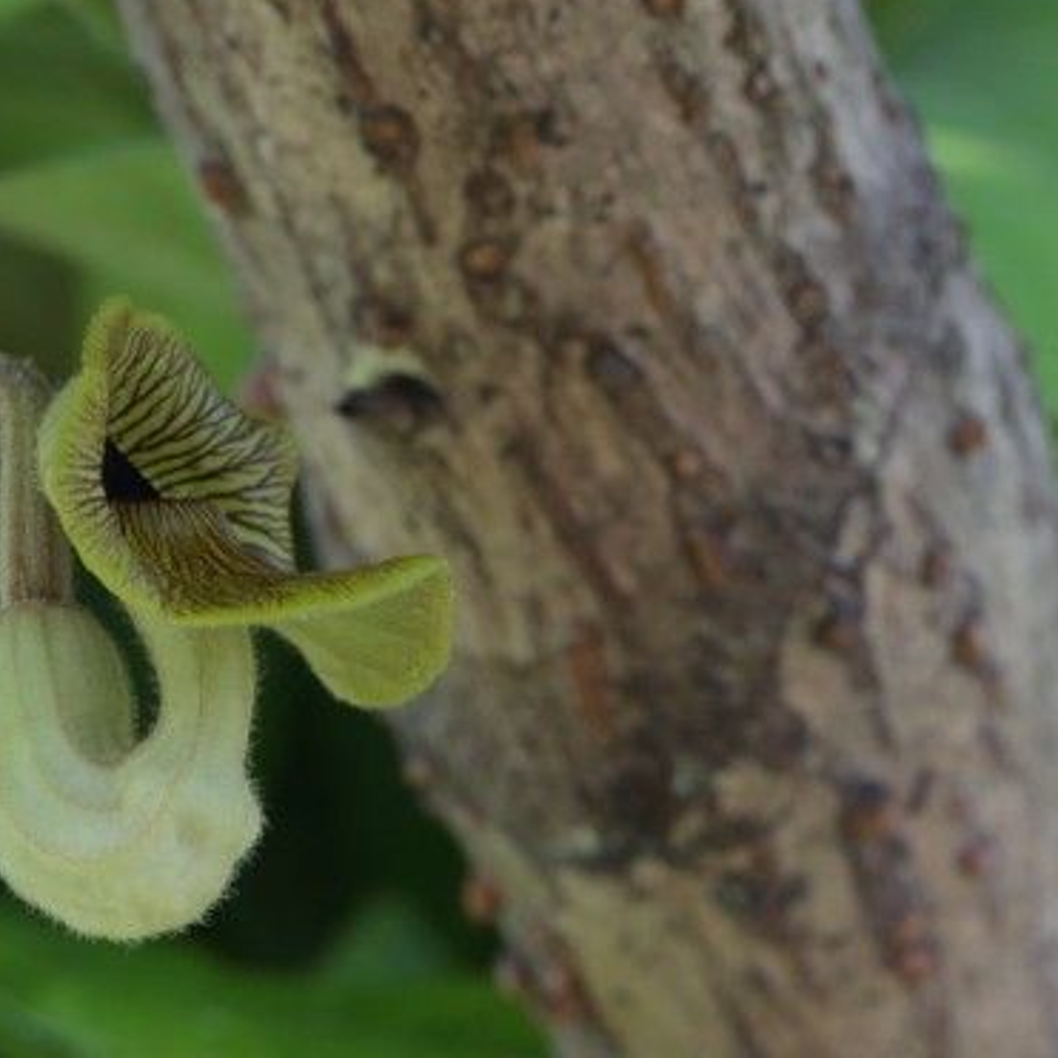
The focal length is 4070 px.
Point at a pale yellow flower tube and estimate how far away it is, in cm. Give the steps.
Pixel: (98, 771)
Edges: (9, 605), (201, 916)
Size in the image = sqrt((201 - 9)^2 + (916 - 605)^2) = 365 px
Actual size: about 2.2 cm
Distance from the camera = focal length * actual size / size in the image = 4070 * 2.2 / 365 = 24.5 cm
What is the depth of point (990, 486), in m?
0.325
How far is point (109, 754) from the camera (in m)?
0.250
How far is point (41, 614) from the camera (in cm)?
24.6
